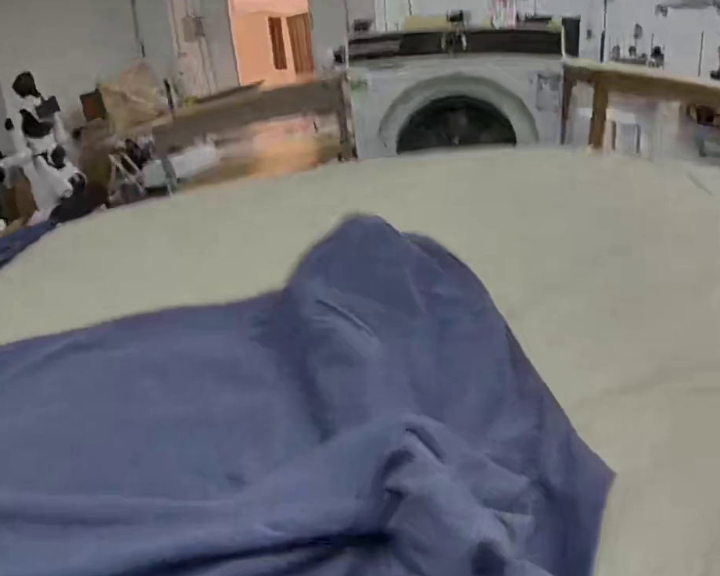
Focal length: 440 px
> What is the depth value of the point at (x=266, y=431), in centimetres? Return JSON.
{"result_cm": 25.6}
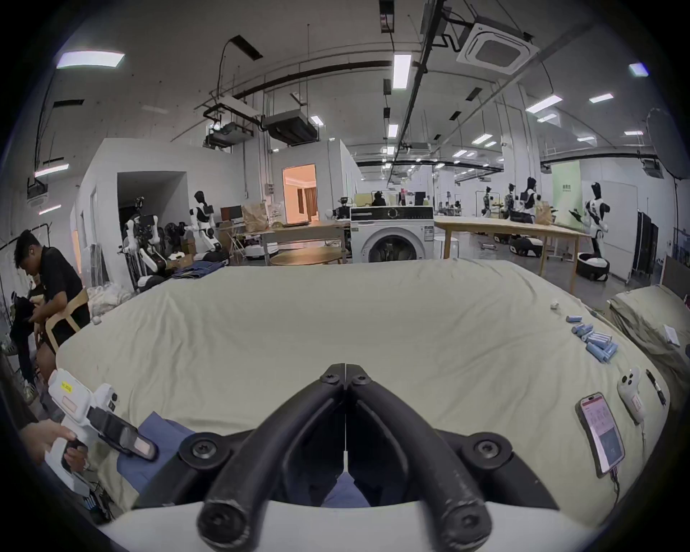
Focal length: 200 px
> What is the depth value of the point at (x=421, y=402), in centimetres? Return JSON.
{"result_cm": 25.1}
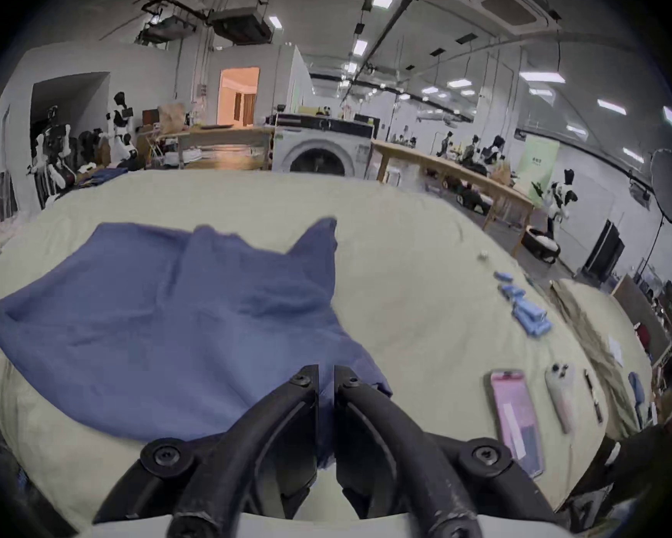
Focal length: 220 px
> What is the depth value of the point at (x=496, y=289), in centimetres? Return JSON.
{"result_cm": 40.4}
